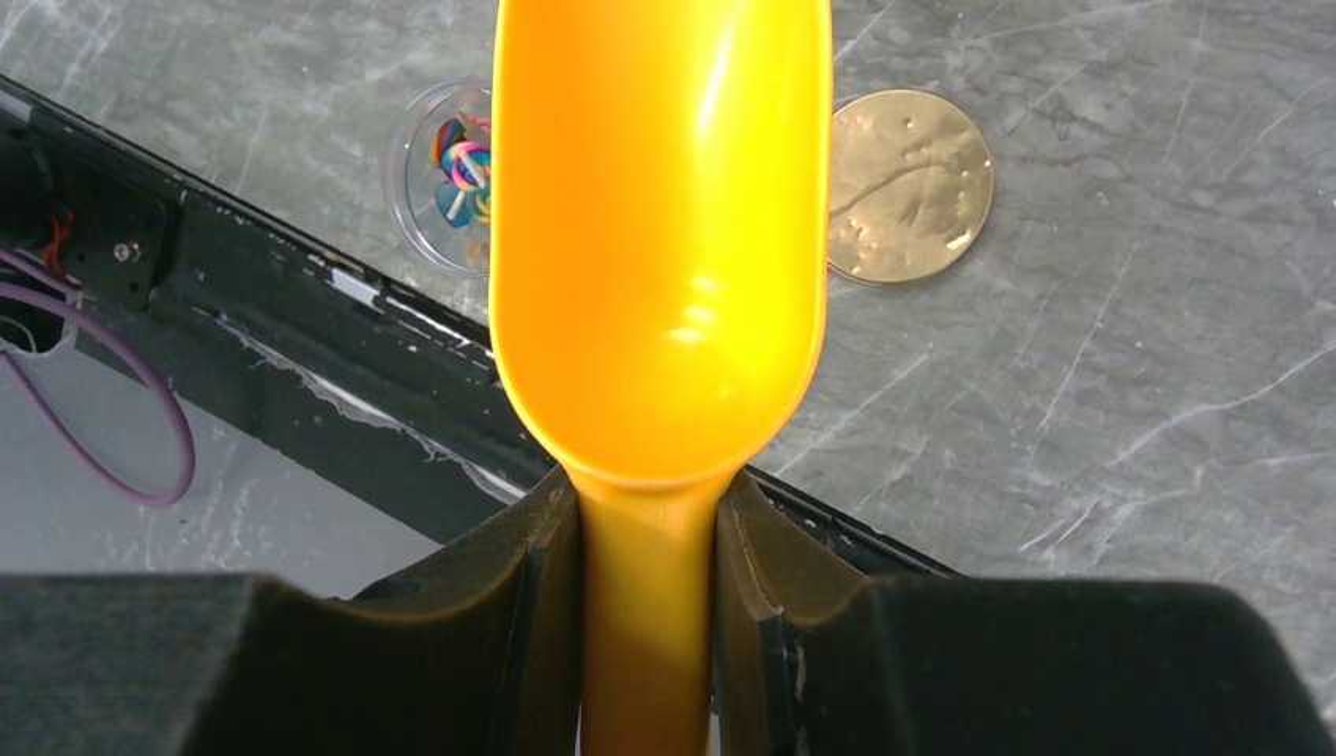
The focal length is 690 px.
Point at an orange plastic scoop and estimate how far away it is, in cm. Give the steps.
Location: (660, 95)
Edges: (502, 374), (809, 379)
Size in pixels = √((809 − 502)² + (379 − 374)²) = 307 px
Real size ≈ 5.2 cm
Distance = focal length × real size ÷ size in pixels = 690 × 5.2 ÷ 307 = 11.7 cm
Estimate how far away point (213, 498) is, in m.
0.418
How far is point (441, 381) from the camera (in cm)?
37.2
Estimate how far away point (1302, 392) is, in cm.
28.4
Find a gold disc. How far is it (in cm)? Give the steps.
Location: (911, 161)
Edges: (909, 279), (914, 91)
Size in pixels = √((914 − 909)² + (279 − 91)²) = 188 px
Real size ≈ 7.9 cm
Distance = focal length × real size ÷ size in pixels = 690 × 7.9 ÷ 188 = 29.0 cm
